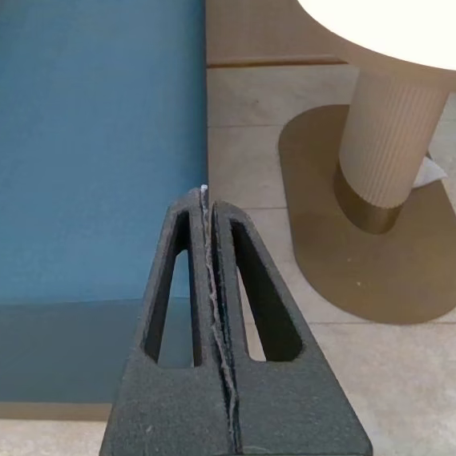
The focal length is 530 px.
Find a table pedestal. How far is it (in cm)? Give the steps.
Pixel: (381, 245)
Edge pixels: (356, 86), (394, 323)
Size in the image = sqrt((394 - 356)**2 + (323 - 86)**2) = 240 px
Physical size ~ 47.6 cm
Depth = focal length * physical size / size in the image = 530 * 47.6 / 240 = 105.1 cm
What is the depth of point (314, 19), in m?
0.409
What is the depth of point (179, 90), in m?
0.845
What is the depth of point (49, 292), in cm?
62.9
